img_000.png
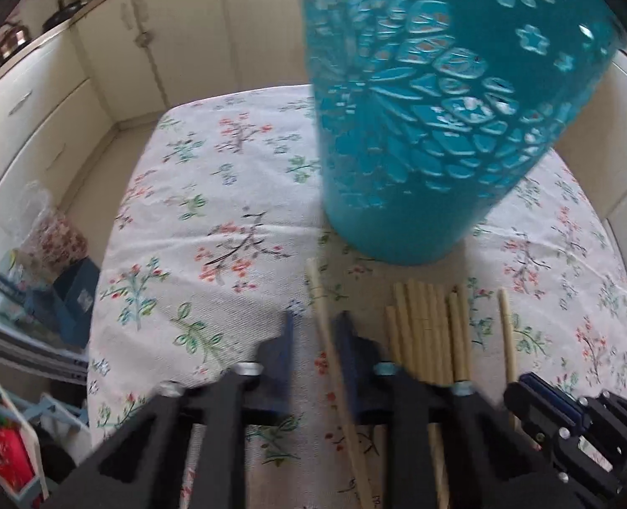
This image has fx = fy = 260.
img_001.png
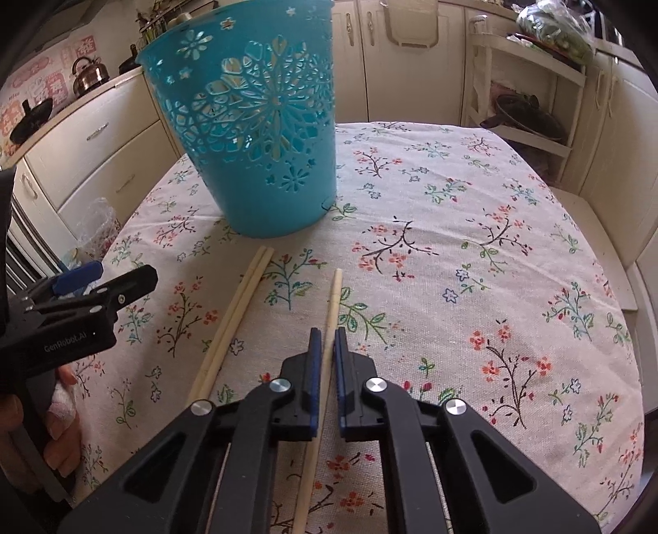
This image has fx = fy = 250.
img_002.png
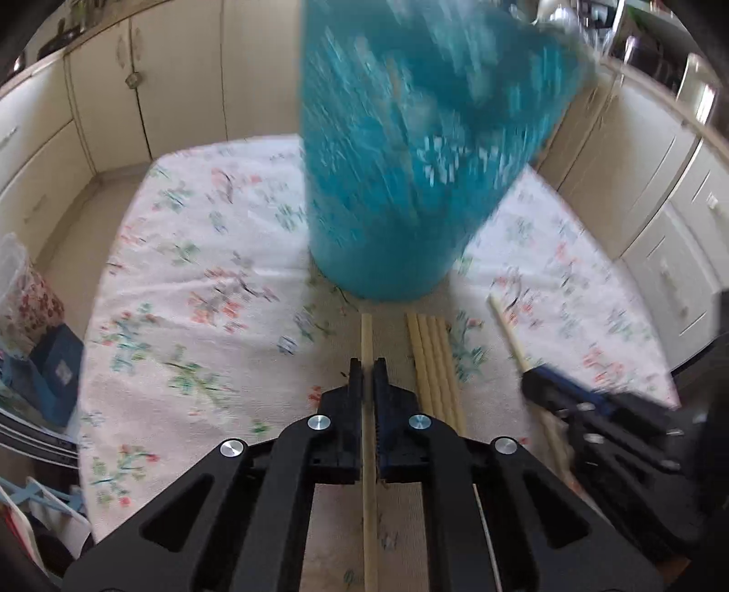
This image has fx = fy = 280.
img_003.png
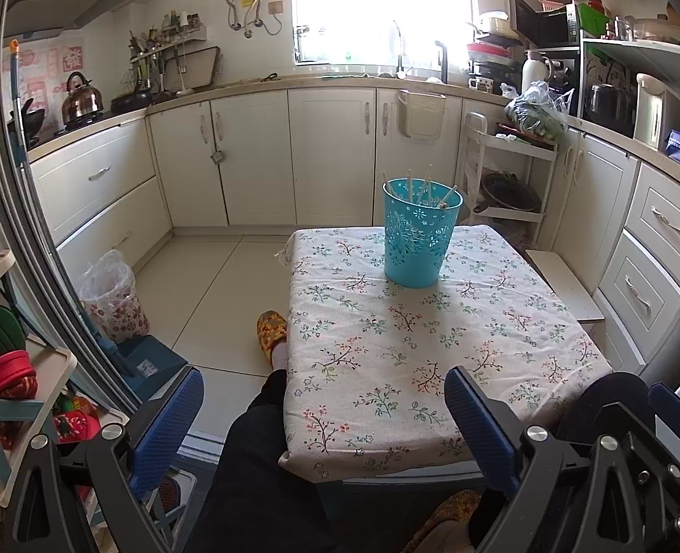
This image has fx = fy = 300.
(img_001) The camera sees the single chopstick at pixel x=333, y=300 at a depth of 5.7 inches.
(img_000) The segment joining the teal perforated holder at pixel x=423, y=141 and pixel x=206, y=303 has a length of 5.1 inches.
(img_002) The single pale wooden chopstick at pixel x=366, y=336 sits 6.0 inches from the camera.
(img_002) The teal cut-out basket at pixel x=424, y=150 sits 3.2 inches from the camera.
